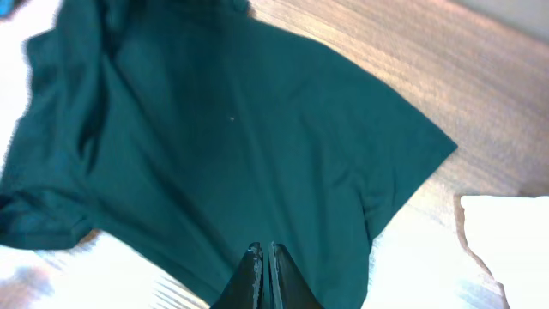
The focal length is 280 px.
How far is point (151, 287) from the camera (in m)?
0.350
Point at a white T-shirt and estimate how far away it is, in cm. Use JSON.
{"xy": [515, 249], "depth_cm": 35.8}
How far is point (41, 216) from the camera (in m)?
0.351
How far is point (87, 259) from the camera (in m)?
0.354
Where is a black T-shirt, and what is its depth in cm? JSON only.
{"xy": [232, 136], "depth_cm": 38.6}
